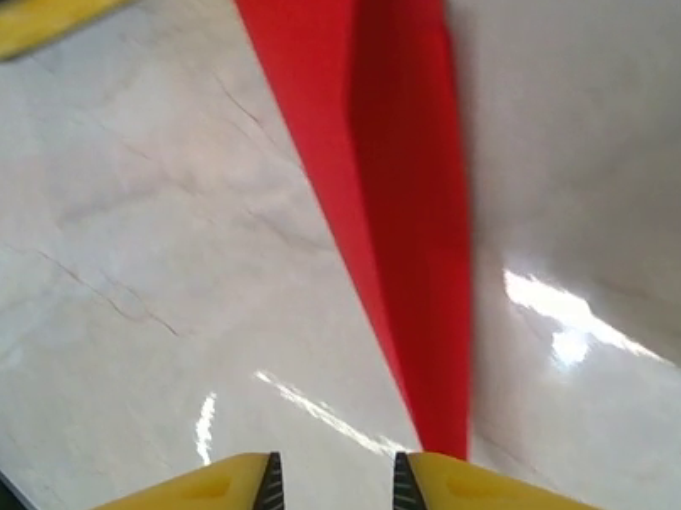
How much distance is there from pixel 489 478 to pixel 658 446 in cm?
4.7

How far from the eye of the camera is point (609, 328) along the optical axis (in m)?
0.110

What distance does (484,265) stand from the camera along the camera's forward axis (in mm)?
121

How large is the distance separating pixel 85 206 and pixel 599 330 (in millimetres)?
154

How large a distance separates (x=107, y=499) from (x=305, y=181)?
0.600 feet

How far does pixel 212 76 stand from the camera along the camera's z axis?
0.488ft

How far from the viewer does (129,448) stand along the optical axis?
0.767 ft

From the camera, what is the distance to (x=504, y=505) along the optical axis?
0.073m

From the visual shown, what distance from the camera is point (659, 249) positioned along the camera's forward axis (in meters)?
0.100

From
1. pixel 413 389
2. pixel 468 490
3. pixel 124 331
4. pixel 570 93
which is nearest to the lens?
pixel 468 490

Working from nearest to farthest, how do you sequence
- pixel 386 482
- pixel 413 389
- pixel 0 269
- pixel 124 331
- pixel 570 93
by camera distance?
pixel 570 93 → pixel 413 389 → pixel 386 482 → pixel 124 331 → pixel 0 269

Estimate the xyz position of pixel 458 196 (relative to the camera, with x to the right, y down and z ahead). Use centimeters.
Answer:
(2.1, -1.0, 11.7)

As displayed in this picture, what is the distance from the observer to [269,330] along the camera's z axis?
16.4cm

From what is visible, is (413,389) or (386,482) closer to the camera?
(413,389)

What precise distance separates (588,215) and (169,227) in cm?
11.1

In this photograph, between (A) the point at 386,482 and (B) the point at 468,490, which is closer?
(B) the point at 468,490

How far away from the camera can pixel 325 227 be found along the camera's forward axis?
0.142 meters

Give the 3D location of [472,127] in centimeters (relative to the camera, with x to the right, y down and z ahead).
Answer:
(2.2, -2.2, 11.3)

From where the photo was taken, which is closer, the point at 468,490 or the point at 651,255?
the point at 468,490

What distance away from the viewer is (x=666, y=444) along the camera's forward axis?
110 millimetres

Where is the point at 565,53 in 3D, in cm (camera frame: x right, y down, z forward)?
(3.4, -3.1, 10.0)

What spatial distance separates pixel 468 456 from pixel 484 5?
8.7 cm
